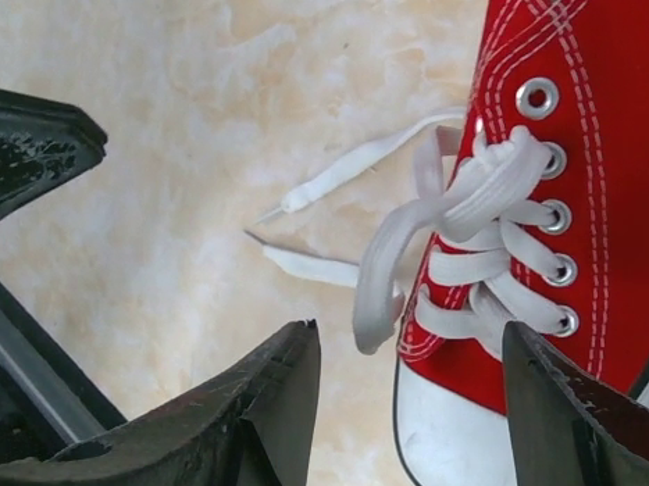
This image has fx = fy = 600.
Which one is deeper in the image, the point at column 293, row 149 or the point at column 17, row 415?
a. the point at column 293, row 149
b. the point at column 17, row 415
b
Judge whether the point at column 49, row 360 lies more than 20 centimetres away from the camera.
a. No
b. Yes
b
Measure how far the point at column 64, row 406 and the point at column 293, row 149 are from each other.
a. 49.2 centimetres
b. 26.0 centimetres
b
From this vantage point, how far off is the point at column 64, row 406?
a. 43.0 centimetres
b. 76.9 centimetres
a
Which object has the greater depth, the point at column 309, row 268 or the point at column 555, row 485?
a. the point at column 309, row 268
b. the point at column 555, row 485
a
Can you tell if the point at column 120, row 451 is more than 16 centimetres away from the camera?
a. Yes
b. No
b
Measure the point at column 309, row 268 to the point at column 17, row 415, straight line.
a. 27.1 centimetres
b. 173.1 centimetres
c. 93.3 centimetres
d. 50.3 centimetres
a
